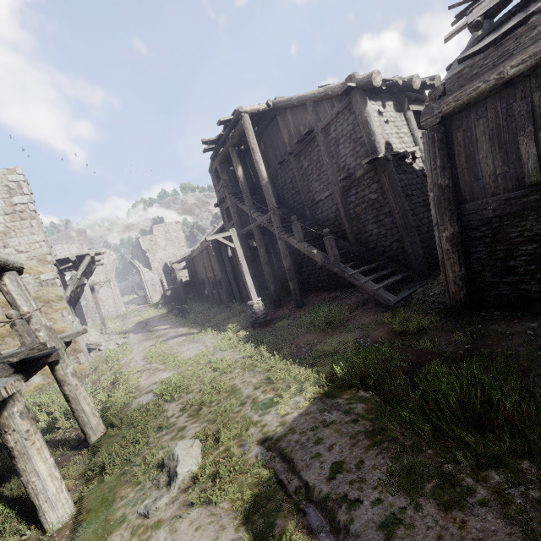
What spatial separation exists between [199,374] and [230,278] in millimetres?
12175

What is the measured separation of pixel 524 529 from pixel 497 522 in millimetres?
170

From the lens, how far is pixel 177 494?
148 inches

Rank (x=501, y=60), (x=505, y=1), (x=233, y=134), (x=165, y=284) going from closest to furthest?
(x=501, y=60) < (x=505, y=1) < (x=233, y=134) < (x=165, y=284)

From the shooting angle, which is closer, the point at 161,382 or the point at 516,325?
the point at 516,325

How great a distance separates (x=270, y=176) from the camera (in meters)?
16.8

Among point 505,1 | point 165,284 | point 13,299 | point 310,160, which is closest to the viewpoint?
point 13,299

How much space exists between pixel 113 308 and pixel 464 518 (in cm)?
4115

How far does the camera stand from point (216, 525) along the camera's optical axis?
310 cm

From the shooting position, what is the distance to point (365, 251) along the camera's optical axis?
11.6 meters

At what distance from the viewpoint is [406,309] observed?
830 cm

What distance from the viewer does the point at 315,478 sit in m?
3.31

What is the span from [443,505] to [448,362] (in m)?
2.97

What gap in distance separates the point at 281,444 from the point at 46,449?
12.6 feet

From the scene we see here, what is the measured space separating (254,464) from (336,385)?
2.17 metres

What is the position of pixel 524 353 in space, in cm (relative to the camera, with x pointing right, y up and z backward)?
(431, -141, -459)

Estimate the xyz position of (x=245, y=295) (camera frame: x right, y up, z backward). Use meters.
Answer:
(-1.85, -1.85, -20.08)

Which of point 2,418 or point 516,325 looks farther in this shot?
point 516,325

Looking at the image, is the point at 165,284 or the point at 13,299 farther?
the point at 165,284

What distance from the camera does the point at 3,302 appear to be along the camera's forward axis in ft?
43.1

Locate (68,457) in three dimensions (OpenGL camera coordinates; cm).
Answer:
(-489, -452, -653)

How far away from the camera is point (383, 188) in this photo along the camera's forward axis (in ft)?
34.7

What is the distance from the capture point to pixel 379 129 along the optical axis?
34.7 ft
